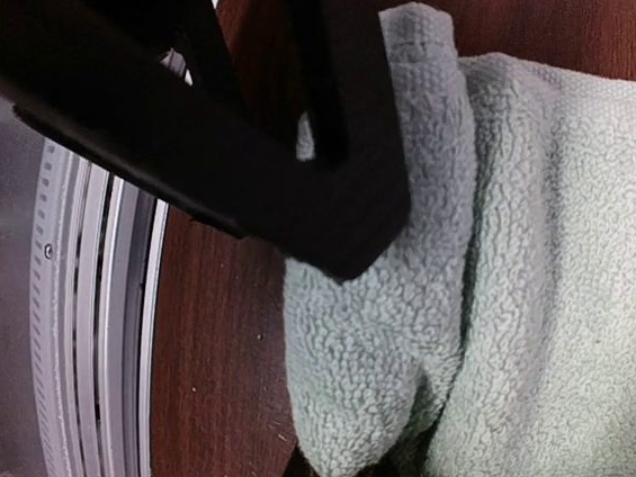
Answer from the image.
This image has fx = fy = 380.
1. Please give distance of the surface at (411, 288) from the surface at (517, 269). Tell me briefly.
About 2.0 cm apart.
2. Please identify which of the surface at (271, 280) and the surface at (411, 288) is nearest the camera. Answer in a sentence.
The surface at (411, 288) is in front.
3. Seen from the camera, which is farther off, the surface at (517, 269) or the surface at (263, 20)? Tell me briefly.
The surface at (263, 20).
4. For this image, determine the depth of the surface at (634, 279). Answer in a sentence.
I'd estimate 6.0 cm.
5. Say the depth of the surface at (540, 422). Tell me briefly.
6.7 cm.
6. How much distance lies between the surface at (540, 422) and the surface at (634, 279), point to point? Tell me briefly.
About 3.7 cm apart.
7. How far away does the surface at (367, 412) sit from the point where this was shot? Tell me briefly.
Estimated at 6.2 cm.
